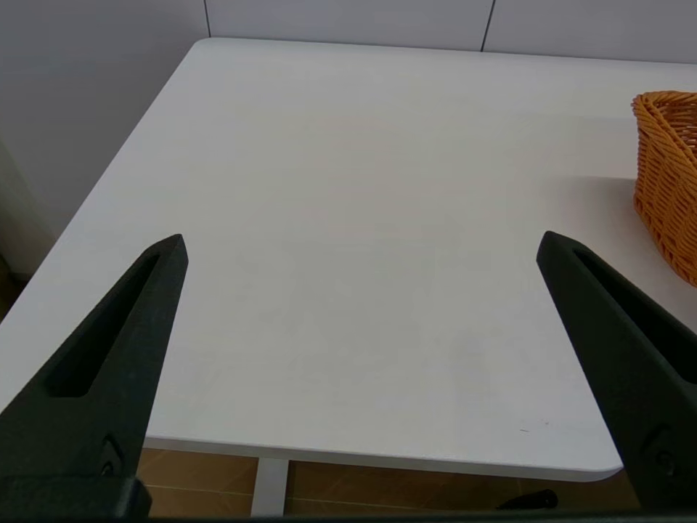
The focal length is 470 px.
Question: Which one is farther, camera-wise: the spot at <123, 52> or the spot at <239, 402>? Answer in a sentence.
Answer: The spot at <123, 52> sits farther back.

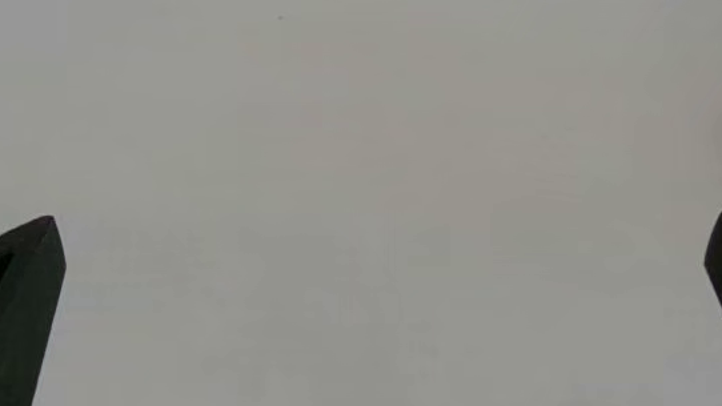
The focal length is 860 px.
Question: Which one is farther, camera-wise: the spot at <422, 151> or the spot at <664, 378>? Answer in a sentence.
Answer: The spot at <422, 151> sits farther back.

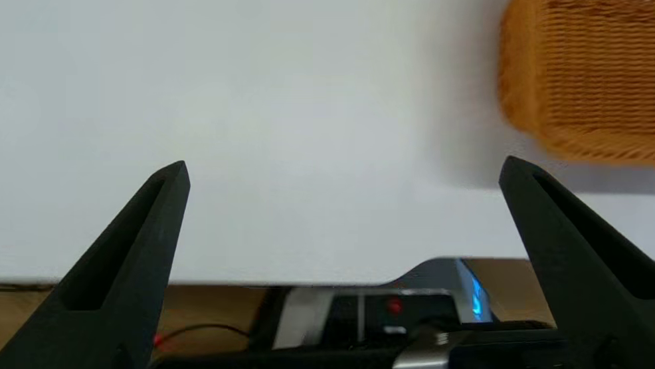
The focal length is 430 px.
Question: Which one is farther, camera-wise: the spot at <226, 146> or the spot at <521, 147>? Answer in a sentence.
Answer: The spot at <521, 147> sits farther back.

